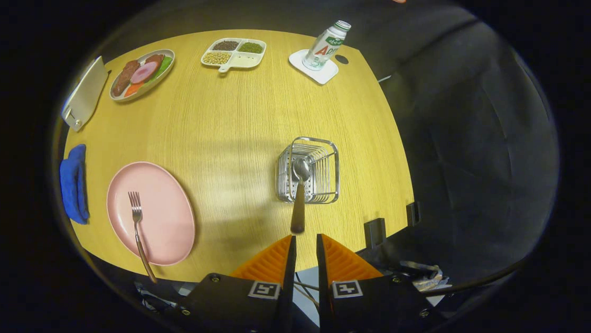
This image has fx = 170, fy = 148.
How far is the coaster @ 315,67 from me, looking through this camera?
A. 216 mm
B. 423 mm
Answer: B.
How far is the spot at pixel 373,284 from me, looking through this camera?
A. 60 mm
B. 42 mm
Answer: A.
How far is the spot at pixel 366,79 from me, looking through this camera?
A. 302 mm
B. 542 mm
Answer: B.
